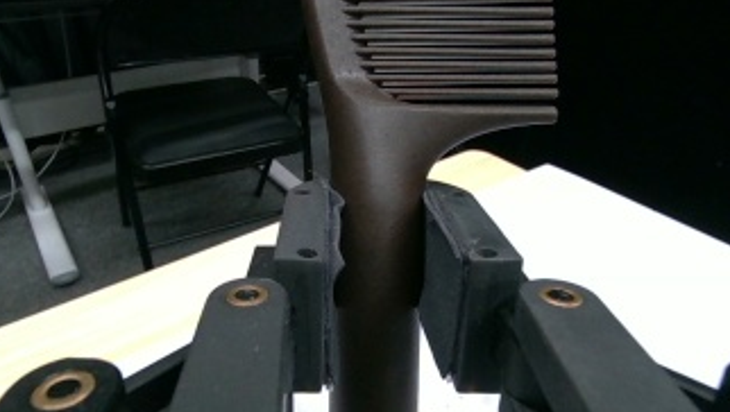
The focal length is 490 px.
Operator: If you measured from the camera, how much farther would the point at column 37, row 293 be than the comb near column 395, row 177?
1. 0.707 meters
2. 1.091 meters
Robot: 2
Operator: If you measured from the camera, how much farther would the point at column 291, row 12 be than the point at column 366, row 293?
1. 0.898 meters
2. 0.500 meters
Robot: 1
Operator: If you measured from the camera, how much farther would the point at column 103, row 155 be than the point at column 413, row 250?
1. 1.157 meters
2. 1.680 meters
Robot: 2
Operator: If you measured from the camera, how much farther would the point at column 1, row 234 be than the point at column 361, row 103?
1. 5.887 meters
2. 1.265 meters
3. 2.728 meters
4. 0.586 meters
Robot: 2
Operator: If you stretched a string from the point at column 103, row 155 straight to the comb near column 395, row 177, how long would it be?
1. 1.955 meters
2. 1.236 meters
Robot: 1
